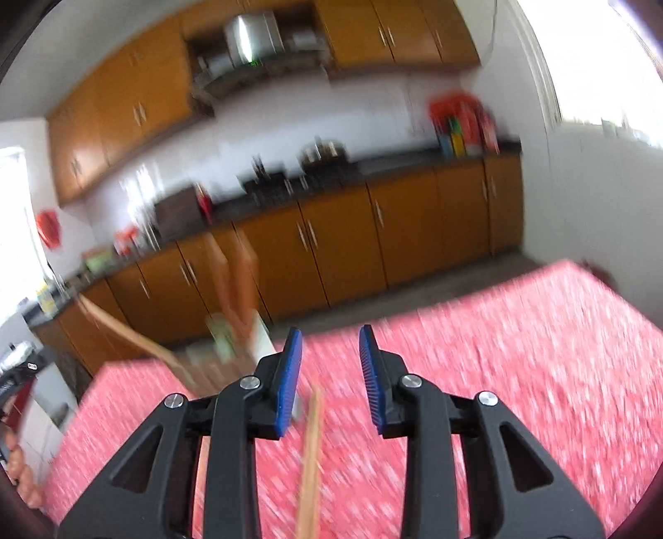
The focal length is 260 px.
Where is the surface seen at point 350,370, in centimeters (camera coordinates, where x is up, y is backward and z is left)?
(-15.0, -35.8, -2.8)

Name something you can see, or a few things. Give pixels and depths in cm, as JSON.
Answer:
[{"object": "holder", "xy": [236, 336], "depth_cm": 22.1}, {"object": "loose chopstick", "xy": [310, 456], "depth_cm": 23.8}]

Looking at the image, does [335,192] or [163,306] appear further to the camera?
[163,306]

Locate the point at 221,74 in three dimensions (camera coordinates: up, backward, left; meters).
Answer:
(1.131, -1.060, 0.636)

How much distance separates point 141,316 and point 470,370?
1.964 meters

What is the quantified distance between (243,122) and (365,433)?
1939mm

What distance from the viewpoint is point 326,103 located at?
1.575 metres

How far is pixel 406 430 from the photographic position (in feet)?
0.213

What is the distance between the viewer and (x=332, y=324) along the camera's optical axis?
1.501 m

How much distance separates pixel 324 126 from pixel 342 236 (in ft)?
2.921

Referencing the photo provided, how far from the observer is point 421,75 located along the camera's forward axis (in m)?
1.512

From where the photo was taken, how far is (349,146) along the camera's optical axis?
67.69 inches

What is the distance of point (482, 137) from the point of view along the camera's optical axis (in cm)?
137.5

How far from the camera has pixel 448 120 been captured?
5.075 feet

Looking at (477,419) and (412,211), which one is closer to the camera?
(477,419)

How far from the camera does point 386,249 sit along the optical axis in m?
1.462

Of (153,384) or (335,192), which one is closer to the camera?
(153,384)

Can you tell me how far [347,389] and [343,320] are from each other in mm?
1193
